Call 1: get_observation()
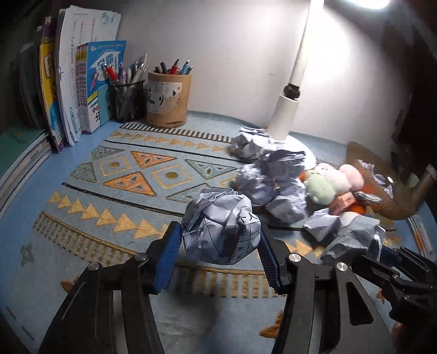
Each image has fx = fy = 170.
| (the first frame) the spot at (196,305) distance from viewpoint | 0.119m |
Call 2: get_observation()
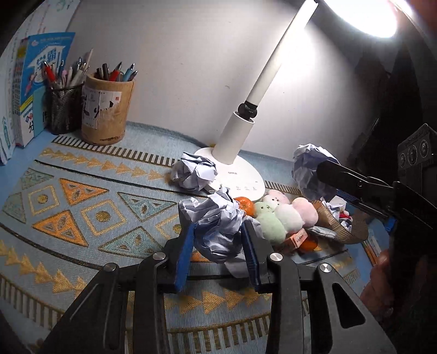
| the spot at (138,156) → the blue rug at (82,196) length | 0.130m |
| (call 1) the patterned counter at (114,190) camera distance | 0.197m |
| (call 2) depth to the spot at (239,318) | 0.140m |
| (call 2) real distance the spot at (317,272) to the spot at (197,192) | 0.227m |
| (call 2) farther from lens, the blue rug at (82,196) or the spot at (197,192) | the spot at (197,192) |
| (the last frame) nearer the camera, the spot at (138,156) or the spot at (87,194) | the spot at (87,194) |
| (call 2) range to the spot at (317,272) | 0.060m |
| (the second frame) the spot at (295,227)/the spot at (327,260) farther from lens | the spot at (327,260) |
